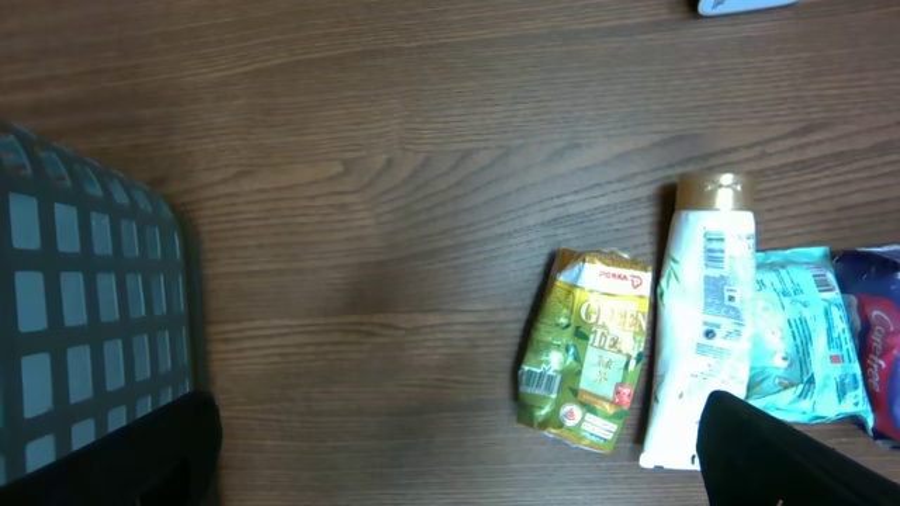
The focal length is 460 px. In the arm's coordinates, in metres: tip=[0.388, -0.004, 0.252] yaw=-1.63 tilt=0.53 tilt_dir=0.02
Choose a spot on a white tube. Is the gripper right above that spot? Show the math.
White tube: at (705, 338)
Spot straight below the gripper: (465, 323)
Offset right in the picture ≈ 0.164 m
Offset up in the picture ≈ -0.004 m
Picture right, in the arm's axes = (cos(yaw), sin(yaw)) = (cos(-1.63), sin(-1.63)) = (-0.059, -0.998)
Picture up, in the arm's axes = (-sin(yaw), cos(yaw)) = (0.998, -0.059)
Move = offset right · picture right + offset up · picture up = 0.164 · (-0.059, -0.998) + (-0.004) · (0.998, -0.059) = (-0.014, -0.163) m
New position = tip + move = (0.388, -0.004) + (-0.014, -0.163) = (0.374, -0.167) m
Length of the move = √((-0.014)² + (-0.163)²) = 0.164 m
Lined up (within 0.02 m)? 0.164 ≥ 0.02, so no
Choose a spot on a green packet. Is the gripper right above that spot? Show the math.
Green packet: at (588, 368)
Spot straight below the gripper: (465, 323)
Offset right in the picture ≈ 0.086 m
Offset up in the picture ≈ -0.027 m
Picture right, in the arm's axes = (cos(yaw), sin(yaw)) = (cos(-1.63), sin(-1.63)) = (-0.059, -0.998)
Picture up, in the arm's axes = (-sin(yaw), cos(yaw)) = (0.998, -0.059)
Move = offset right · picture right + offset up · picture up = 0.086 · (-0.059, -0.998) + (-0.027) · (0.998, -0.059) = (-0.032, -0.084) m
New position = tip + move = (0.388, -0.004) + (-0.032, -0.084) = (0.356, -0.088) m
Length of the move = √((-0.032)² + (-0.084)²) = 0.090 m
Lined up (within 0.02 m)? 0.090 ≥ 0.02, so no
